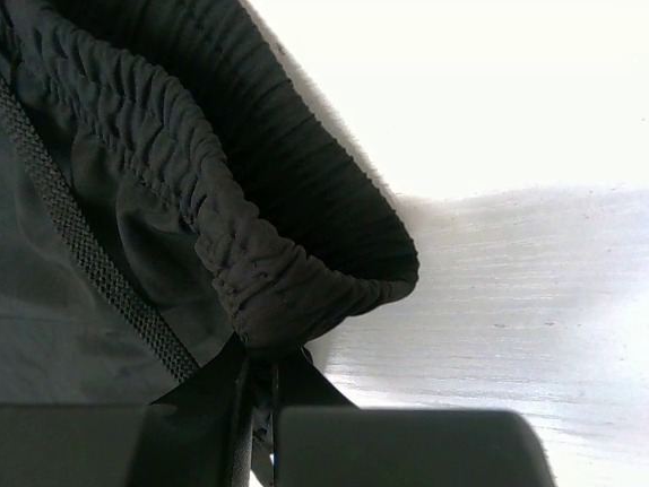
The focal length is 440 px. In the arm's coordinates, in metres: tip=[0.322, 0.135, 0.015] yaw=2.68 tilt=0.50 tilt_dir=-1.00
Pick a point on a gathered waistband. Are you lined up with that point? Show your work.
Gathered waistband: pixel (254, 280)
Where the gripper would land: (276, 316)
Error right in the picture ~ 0.004 m
Error up in the picture ~ 0.030 m
Picture right, in the arm's axes = (cos(yaw), sin(yaw)) = (cos(2.68), sin(2.68)) = (-0.895, 0.445)
Picture up, in the arm's axes = (-sin(yaw), cos(yaw)) = (-0.445, -0.895)
Move = error right * picture right + error up * picture up = 0.004 * (-0.895, 0.445) + 0.030 * (-0.445, -0.895) = (-0.017, -0.025) m
New position = tip + move = (0.322, 0.135) + (-0.017, -0.025) = (0.305, 0.110) m
Length of the move = sqrt((-0.017)**2 + (-0.025)**2) = 0.030 m
Lined up (within 0.02 m)? 0.030 >= 0.02, so no
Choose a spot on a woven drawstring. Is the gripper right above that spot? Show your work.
Woven drawstring: pixel (61, 214)
Where the gripper would land: (276, 316)
Error right in the picture ~ -0.084 m
Error up in the picture ~ 0.024 m
Picture right, in the arm's axes = (cos(yaw), sin(yaw)) = (cos(2.68), sin(2.68)) = (-0.895, 0.445)
Picture up, in the arm's axes = (-sin(yaw), cos(yaw)) = (-0.445, -0.895)
Move = error right * picture right + error up * picture up = -0.084 * (-0.895, 0.445) + 0.024 * (-0.445, -0.895) = (0.065, -0.059) m
New position = tip + move = (0.322, 0.135) + (0.065, -0.059) = (0.387, 0.076) m
Length of the move = sqrt(0.065**2 + (-0.059)**2) = 0.088 m
Lined up (within 0.02 m)? 0.088 >= 0.02, so no
